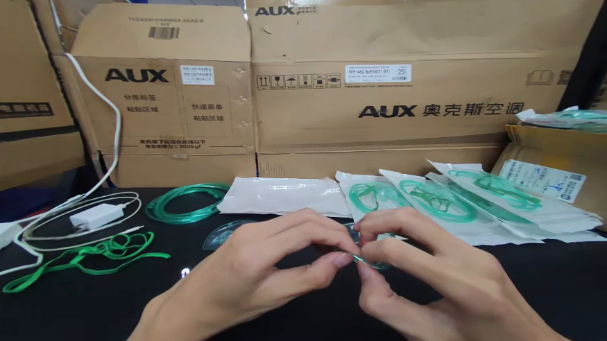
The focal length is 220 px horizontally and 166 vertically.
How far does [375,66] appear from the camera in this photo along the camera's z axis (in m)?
0.431

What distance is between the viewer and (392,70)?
436 millimetres

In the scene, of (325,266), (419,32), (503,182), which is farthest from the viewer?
(503,182)

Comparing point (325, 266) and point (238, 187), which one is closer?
point (325, 266)

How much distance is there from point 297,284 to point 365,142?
431mm

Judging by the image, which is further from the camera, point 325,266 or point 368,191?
point 368,191

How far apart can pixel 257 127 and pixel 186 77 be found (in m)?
0.197

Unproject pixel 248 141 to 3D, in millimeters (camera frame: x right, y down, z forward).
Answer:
(-131, -92, 507)

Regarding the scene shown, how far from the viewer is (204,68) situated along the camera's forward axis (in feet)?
1.355

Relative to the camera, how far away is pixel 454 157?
55.9cm

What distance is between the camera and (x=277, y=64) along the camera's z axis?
1.397ft

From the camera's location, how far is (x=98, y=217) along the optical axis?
0.391 meters

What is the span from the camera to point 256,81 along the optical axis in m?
0.443

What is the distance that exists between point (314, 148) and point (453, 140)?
1.117 ft

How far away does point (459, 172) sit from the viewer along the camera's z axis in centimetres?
54.0

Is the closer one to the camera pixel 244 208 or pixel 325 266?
pixel 325 266

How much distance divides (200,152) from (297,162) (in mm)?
234

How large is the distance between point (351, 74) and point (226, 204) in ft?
1.426

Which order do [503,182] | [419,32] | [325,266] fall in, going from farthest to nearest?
[503,182] → [419,32] → [325,266]

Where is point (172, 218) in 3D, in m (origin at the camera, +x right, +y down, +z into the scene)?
(-0.240, 0.112, 0.418)

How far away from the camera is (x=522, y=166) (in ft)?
1.596

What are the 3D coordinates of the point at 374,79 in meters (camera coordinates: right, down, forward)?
(0.153, -0.262, 0.440)

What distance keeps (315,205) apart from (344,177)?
0.150m
